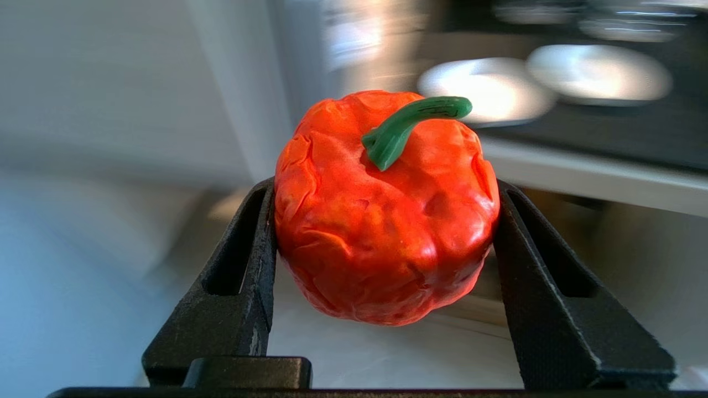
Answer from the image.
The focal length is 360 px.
Q1. distance from point (117, 377) to point (130, 279) in inches? No need to be exact.
A1. 8 inches.

Q2. From the camera's viewpoint, is point (131, 272) closer in than point (167, 307)? Write 1 for yes and 0 for no.
A2. 1

Q3. How far into the scene is point (117, 377), counting from the camera in inches? No need to be exact.
A3. 21 inches.

Q4. How far is it from point (131, 272) over to point (167, 307) in inches? No need to be exact.
A4. 4 inches.

Q5. Report the depth value at point (130, 279). In inches, please. No need to be exact.
A5. 17 inches.

